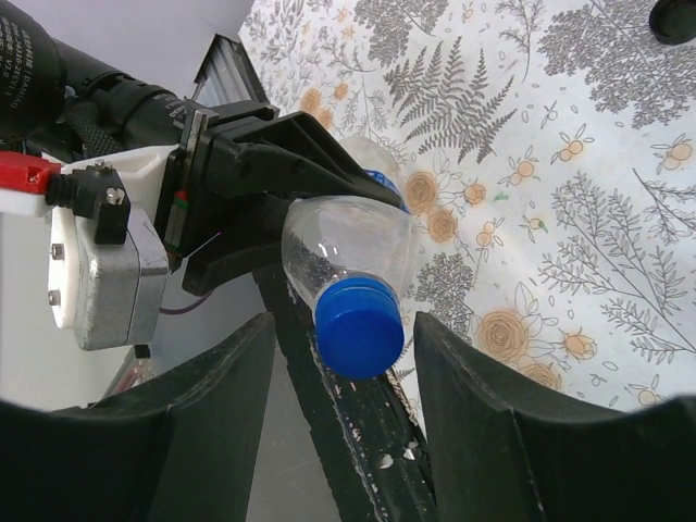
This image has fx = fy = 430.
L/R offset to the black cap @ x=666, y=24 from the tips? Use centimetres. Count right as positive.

+19.6

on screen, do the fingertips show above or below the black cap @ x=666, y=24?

below

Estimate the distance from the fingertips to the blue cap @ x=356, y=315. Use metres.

0.014

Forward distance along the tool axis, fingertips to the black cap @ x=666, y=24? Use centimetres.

20.1

